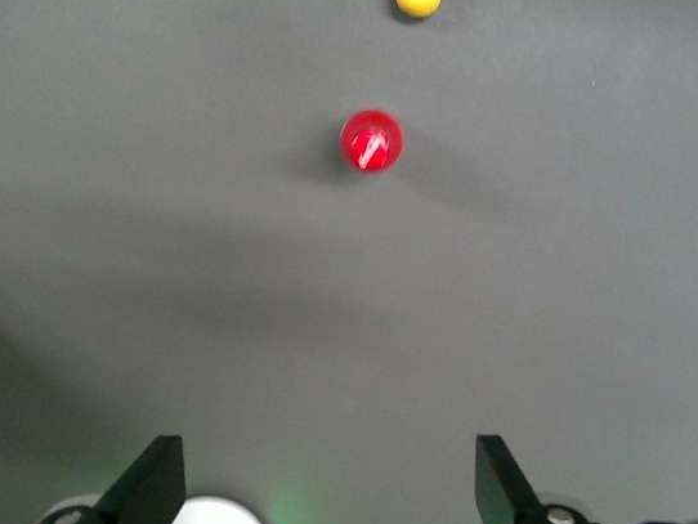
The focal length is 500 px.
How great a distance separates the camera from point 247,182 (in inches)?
20.66

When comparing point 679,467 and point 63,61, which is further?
point 679,467

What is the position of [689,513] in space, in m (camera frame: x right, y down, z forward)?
(0.449, 0.331, 0.634)

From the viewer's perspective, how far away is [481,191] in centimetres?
51.8

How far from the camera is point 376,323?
568 mm

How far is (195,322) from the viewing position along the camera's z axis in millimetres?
576

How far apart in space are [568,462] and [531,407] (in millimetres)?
100

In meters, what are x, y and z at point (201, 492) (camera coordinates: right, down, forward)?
(-0.196, 0.306, 0.650)

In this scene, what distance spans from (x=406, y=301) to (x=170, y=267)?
0.875 ft

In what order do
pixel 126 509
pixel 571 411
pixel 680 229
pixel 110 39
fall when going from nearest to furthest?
1. pixel 126 509
2. pixel 110 39
3. pixel 680 229
4. pixel 571 411

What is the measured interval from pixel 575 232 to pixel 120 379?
55.4 centimetres

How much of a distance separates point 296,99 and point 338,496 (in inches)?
19.44

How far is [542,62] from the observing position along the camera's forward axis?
479 millimetres

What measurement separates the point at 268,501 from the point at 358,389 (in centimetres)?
21.1

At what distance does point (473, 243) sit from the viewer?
53.5 centimetres

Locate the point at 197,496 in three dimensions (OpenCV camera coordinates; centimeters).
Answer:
(-20.2, 31.3, 65.2)

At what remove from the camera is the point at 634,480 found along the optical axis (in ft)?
2.038

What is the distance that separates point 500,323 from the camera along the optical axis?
0.562 m

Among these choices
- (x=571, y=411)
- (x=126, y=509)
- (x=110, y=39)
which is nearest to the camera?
(x=126, y=509)

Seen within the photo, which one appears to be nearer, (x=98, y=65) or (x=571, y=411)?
(x=98, y=65)

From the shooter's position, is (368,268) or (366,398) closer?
(368,268)

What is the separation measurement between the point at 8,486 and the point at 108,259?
0.372m

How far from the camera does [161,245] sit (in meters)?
0.550
